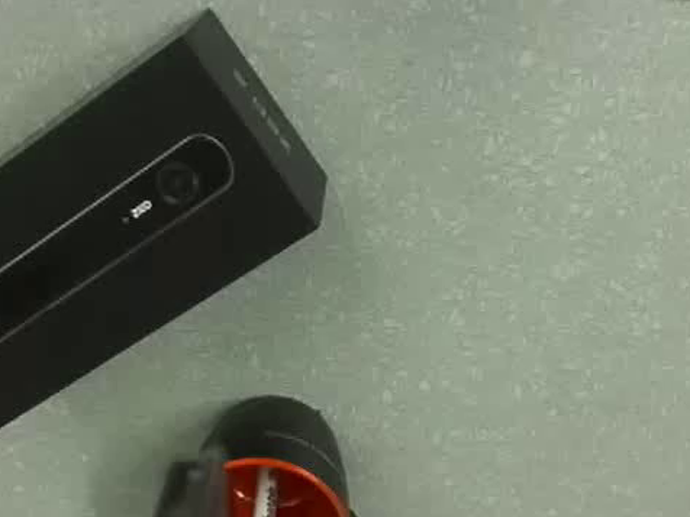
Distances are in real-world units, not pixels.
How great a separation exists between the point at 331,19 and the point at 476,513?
11.34 inches

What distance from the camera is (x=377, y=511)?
0.61 m

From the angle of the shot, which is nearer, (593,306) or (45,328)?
(45,328)

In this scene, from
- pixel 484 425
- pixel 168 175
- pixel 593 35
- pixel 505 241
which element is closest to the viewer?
pixel 168 175

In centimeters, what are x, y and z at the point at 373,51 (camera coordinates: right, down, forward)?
(1.3, -9.8, 52.0)

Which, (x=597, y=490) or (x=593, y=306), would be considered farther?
(x=597, y=490)

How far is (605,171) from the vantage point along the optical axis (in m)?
0.54

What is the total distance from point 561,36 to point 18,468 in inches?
15.05

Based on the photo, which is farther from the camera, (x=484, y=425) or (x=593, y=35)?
(x=484, y=425)

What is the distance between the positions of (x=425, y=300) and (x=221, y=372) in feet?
0.39

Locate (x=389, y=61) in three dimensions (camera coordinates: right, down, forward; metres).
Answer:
(0.021, -0.093, 0.522)

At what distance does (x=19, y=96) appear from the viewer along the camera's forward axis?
0.53 meters

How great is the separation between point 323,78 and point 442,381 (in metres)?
0.17

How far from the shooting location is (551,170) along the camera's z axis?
1.766 ft

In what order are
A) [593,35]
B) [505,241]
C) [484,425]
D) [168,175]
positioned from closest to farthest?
[168,175], [593,35], [505,241], [484,425]

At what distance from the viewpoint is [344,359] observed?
0.58 meters

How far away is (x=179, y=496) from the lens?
0.14 metres

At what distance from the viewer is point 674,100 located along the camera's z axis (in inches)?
20.65

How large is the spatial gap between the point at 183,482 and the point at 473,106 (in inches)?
16.02

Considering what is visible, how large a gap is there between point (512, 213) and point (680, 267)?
91 mm

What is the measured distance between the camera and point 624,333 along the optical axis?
56.7cm

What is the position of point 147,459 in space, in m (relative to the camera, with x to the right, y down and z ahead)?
(-0.115, 0.117, 0.604)

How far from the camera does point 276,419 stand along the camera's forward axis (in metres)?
0.55
